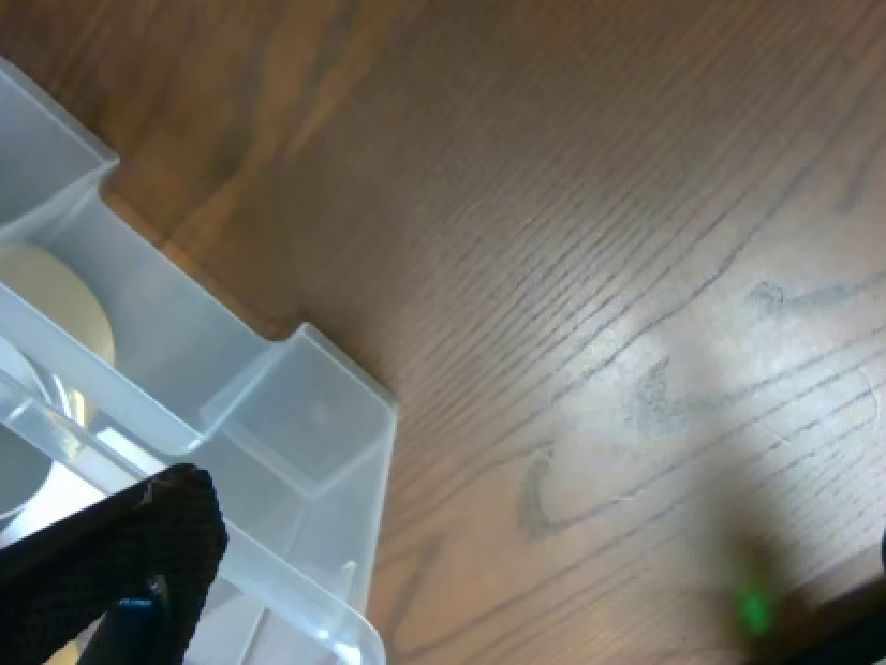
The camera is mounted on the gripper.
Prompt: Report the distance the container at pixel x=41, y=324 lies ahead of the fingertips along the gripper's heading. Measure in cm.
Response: 11 cm

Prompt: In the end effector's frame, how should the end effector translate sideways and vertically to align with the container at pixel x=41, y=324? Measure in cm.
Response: 16 cm to the left and 3 cm down

